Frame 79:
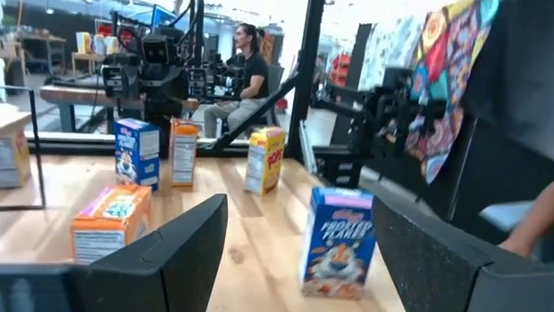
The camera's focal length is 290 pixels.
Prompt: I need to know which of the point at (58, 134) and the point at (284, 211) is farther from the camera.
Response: point at (58, 134)

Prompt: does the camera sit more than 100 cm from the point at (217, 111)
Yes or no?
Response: yes

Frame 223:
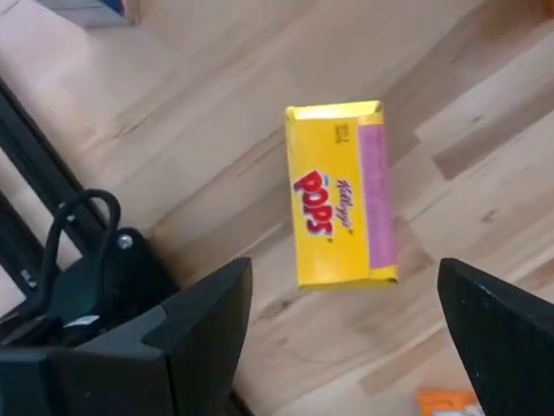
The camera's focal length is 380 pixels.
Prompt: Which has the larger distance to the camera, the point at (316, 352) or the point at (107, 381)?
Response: point at (316, 352)

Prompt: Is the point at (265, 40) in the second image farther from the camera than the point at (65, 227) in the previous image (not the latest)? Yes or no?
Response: no

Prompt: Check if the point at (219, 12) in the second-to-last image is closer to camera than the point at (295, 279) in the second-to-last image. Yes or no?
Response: no

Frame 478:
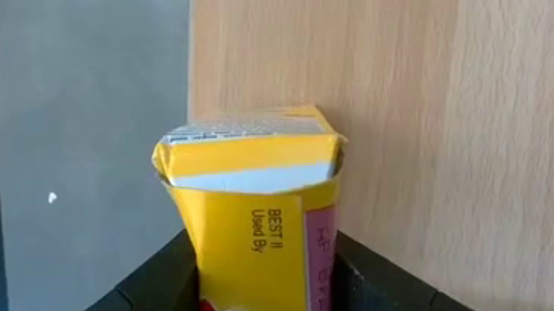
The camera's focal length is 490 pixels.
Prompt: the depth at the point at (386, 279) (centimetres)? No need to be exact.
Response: 8

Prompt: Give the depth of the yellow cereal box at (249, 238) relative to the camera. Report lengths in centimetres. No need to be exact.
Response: 8

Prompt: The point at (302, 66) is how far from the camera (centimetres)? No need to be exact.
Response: 20

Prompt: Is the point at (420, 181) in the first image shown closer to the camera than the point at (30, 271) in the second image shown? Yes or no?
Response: no

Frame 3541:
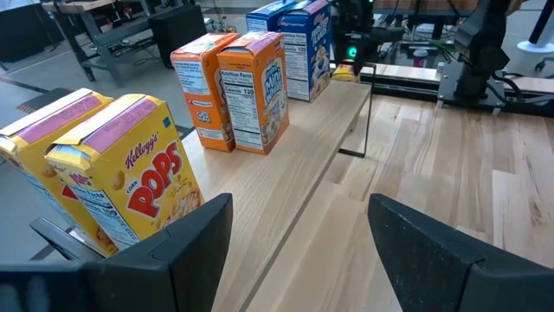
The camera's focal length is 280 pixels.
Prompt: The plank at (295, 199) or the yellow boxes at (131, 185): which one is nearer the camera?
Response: yellow boxes

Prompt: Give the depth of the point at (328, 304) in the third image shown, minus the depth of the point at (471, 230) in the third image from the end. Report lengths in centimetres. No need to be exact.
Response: -17

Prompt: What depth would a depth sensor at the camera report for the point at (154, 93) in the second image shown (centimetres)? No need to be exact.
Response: 28

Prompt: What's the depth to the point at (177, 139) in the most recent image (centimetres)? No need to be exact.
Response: 22

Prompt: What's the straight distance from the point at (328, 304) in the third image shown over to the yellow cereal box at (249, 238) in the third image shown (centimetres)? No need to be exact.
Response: 2

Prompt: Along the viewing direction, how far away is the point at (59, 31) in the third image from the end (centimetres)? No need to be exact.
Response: 28

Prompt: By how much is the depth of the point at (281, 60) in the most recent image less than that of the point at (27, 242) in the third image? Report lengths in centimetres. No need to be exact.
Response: 134

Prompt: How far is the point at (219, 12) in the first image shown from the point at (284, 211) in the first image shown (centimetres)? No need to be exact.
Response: 375

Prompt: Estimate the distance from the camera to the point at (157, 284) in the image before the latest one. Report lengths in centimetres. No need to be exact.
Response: 7

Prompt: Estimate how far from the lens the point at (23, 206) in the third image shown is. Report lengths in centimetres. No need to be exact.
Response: 162

